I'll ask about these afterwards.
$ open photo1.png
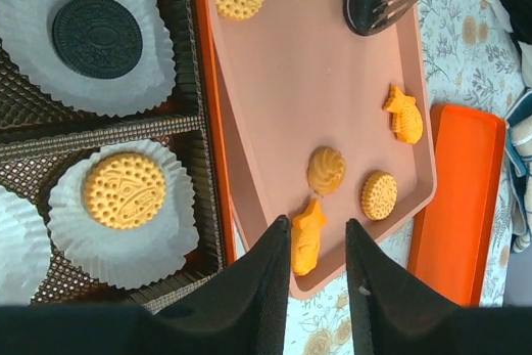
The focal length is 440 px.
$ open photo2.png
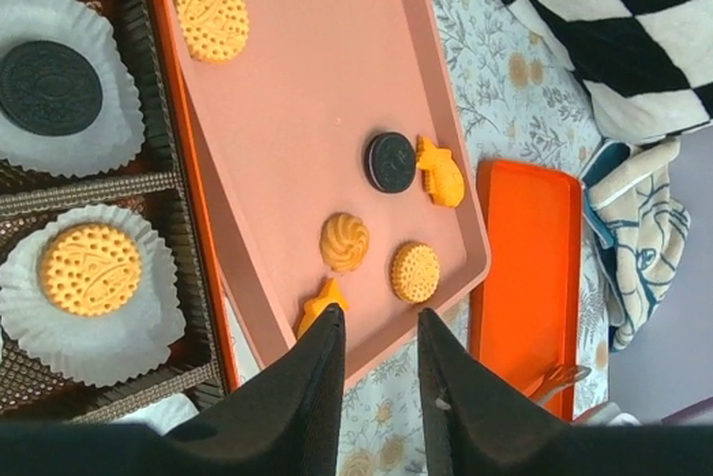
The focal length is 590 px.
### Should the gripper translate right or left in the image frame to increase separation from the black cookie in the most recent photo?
right

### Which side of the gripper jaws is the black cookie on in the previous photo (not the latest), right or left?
right

